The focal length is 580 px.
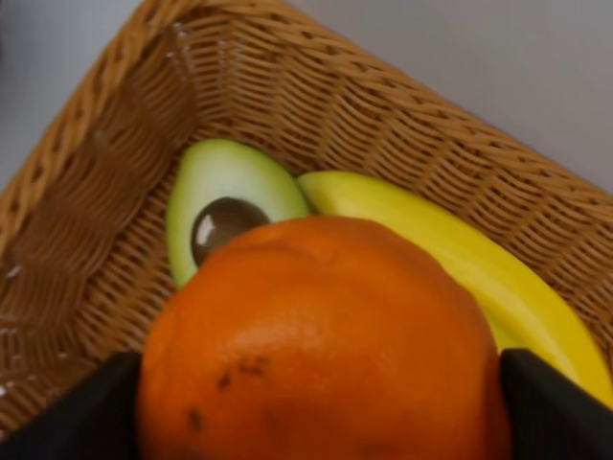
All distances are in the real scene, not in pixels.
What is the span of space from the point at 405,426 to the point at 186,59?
0.629ft

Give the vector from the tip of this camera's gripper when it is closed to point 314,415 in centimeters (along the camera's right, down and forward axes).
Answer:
(-0.3, -0.3, -3.1)

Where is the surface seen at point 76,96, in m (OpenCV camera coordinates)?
(-0.085, -0.051, 0.216)

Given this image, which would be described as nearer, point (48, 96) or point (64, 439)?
point (64, 439)

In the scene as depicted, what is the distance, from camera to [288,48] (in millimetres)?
235

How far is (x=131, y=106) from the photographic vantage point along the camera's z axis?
0.743ft

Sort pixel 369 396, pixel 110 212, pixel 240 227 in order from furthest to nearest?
pixel 110 212 > pixel 240 227 > pixel 369 396

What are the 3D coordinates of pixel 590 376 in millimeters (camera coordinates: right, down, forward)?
(50, 25, 102)

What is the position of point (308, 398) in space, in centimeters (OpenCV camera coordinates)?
(0.1, 2.5, 8.9)

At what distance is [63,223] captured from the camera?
0.223 m

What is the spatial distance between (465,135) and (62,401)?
7.47 inches

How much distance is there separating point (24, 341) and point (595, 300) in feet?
0.824

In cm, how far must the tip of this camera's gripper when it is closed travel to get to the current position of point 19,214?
14.0

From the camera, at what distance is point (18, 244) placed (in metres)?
0.207

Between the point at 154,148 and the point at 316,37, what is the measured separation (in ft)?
0.275

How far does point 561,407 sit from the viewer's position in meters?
0.104

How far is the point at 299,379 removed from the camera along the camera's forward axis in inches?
3.48

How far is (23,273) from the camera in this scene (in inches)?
8.44

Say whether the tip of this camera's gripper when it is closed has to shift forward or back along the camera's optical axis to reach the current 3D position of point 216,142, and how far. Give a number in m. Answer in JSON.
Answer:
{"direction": "forward", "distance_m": 0.109}

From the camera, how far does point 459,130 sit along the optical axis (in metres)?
0.240

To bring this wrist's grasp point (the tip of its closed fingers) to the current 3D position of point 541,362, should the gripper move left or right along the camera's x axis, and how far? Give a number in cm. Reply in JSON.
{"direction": "right", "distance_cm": 4.3}

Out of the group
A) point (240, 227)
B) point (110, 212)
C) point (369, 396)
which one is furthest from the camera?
point (110, 212)

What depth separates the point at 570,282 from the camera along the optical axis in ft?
0.895

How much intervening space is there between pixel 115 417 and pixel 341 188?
0.164m

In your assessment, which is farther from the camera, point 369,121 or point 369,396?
point 369,121

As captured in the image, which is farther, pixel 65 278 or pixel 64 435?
pixel 65 278

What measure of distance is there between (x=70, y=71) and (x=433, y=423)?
0.253 meters
